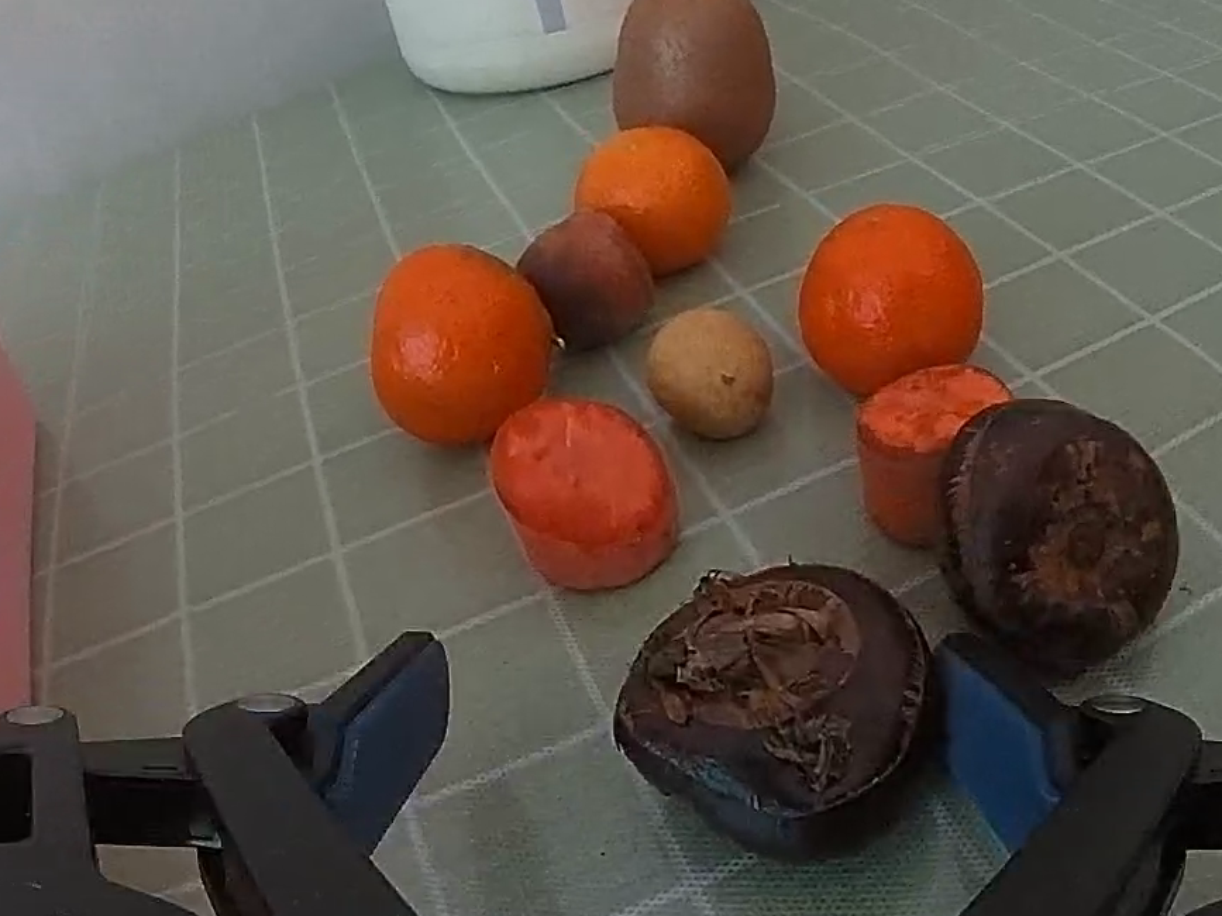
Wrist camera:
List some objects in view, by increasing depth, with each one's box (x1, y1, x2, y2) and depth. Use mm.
dark brown water chestnut: [615, 564, 933, 858], 134 mm
dark brown water chestnut: [942, 399, 1180, 674], 148 mm
orange carrot piece: [856, 365, 1012, 548], 178 mm
orange carrot piece: [489, 397, 678, 590], 184 mm
brown round nut: [646, 309, 774, 440], 206 mm
brown round nut: [517, 211, 654, 351], 233 mm

